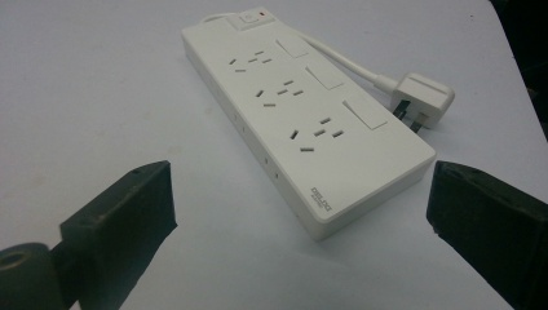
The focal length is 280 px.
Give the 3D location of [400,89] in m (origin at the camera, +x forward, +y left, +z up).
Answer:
(0.189, -0.085, 0.044)

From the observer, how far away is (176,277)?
0.476 ft

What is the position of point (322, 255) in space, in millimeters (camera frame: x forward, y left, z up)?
(151, -26, -54)

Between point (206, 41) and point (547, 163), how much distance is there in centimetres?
26.5

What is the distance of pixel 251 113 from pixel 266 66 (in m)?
0.050

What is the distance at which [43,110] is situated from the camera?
22.3 cm

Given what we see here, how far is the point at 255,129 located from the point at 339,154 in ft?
0.174

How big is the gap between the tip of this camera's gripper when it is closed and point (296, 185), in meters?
0.039

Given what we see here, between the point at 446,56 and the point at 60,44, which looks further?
the point at 60,44

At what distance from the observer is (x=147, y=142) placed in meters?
0.201

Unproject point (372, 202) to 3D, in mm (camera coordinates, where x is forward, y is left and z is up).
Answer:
(155, -55, -26)

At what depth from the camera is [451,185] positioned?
8.1 centimetres

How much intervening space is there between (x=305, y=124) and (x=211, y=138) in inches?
2.76

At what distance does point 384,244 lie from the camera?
154mm

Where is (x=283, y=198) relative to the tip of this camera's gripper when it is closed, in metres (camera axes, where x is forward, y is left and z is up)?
(0.059, 0.003, -0.020)

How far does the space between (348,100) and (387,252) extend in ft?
0.318

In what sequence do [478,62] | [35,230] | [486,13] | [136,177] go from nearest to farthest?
[136,177] → [35,230] → [478,62] → [486,13]

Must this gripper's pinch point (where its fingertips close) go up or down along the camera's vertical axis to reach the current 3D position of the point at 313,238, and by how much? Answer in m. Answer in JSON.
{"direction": "down", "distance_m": 0.040}

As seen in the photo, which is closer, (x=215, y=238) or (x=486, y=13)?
(x=215, y=238)

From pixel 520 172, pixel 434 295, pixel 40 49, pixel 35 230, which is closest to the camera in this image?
pixel 434 295

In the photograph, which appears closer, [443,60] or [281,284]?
[281,284]

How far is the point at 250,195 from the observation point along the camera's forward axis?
174 millimetres

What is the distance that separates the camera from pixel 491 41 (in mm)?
275

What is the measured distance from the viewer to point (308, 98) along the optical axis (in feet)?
0.626

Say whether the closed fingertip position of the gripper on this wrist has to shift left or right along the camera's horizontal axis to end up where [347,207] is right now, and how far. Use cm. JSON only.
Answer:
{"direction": "right", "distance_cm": 2.8}

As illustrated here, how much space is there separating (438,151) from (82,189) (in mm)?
238

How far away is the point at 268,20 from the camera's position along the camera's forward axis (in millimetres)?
253
